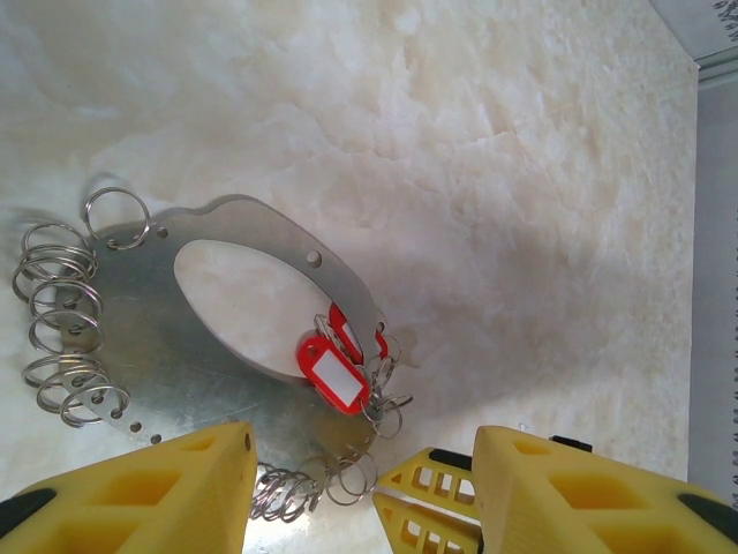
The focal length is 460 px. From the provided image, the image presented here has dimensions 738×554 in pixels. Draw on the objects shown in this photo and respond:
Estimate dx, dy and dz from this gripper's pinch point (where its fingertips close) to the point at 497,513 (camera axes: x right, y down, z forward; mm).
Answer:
(23, 7, -14)

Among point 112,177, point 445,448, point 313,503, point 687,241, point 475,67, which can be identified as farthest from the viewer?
point 687,241

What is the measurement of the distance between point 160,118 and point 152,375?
108 millimetres

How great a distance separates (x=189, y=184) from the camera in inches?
7.78

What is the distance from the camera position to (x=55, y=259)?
0.165 meters

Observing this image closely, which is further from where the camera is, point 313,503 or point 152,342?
point 313,503

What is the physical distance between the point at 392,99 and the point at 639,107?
40.8 centimetres

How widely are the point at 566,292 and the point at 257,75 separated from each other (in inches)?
12.72

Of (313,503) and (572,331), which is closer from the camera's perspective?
(313,503)

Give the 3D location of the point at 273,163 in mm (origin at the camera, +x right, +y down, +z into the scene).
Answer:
(-43, -58, 224)

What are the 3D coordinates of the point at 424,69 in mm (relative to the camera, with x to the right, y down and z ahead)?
(41, -137, 293)

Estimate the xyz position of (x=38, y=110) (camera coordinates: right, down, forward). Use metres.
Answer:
(-0.117, -0.062, 0.163)

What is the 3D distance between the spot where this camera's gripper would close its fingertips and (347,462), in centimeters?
17.0

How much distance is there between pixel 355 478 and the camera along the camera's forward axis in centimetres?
25.5

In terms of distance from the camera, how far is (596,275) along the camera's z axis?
0.450 meters

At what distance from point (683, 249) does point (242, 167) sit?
2.126 ft

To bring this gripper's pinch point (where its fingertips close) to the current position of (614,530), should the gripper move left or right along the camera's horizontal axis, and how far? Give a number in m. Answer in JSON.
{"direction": "right", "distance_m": 0.033}

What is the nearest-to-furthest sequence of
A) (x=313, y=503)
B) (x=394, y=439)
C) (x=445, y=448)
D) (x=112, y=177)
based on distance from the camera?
(x=112, y=177) → (x=313, y=503) → (x=394, y=439) → (x=445, y=448)

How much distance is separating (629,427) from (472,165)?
37.4 cm

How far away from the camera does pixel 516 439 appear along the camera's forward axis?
8.3 cm

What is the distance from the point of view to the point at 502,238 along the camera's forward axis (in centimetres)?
34.6

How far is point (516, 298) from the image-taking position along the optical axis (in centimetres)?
35.7

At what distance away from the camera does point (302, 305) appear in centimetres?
23.4

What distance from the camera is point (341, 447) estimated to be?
24.7cm

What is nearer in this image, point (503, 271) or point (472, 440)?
point (472, 440)

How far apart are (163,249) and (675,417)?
674 mm

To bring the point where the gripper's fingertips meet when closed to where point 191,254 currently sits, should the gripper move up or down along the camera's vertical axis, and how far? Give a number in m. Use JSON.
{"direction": "up", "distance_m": 0.046}
